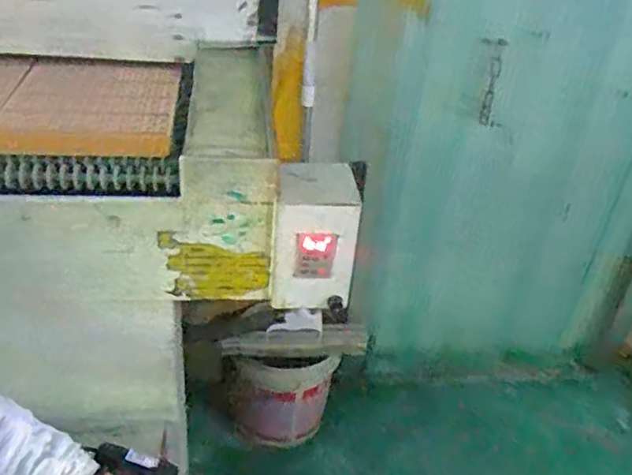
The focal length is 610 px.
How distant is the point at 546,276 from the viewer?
1777mm

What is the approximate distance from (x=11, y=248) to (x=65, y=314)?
139 millimetres

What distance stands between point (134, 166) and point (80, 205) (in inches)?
4.43

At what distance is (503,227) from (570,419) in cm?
59.9

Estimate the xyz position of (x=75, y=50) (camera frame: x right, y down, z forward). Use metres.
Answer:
(-0.550, -0.426, 1.387)

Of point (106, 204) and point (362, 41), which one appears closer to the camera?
point (106, 204)

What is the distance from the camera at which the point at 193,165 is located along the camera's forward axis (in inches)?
34.10

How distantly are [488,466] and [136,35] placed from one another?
1524 millimetres

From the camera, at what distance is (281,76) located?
139.1 cm

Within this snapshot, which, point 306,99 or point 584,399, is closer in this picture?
point 306,99

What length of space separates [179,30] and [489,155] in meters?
0.84

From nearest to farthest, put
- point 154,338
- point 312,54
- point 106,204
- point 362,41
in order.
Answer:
1. point 106,204
2. point 154,338
3. point 312,54
4. point 362,41

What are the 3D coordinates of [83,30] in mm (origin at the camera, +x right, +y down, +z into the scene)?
(-536, -478, 1402)

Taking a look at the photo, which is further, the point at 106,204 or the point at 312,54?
the point at 312,54

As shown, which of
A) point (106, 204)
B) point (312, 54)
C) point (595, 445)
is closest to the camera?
point (106, 204)

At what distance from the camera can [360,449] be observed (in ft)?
6.13

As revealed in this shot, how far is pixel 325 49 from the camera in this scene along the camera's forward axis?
1566 mm

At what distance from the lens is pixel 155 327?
102.6cm

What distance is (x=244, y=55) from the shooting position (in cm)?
133.9

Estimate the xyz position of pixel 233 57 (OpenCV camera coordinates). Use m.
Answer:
(-0.180, -0.394, 1.327)

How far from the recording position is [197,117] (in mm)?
1072

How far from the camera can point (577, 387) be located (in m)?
1.75

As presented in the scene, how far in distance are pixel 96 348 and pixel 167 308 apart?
5.99 inches
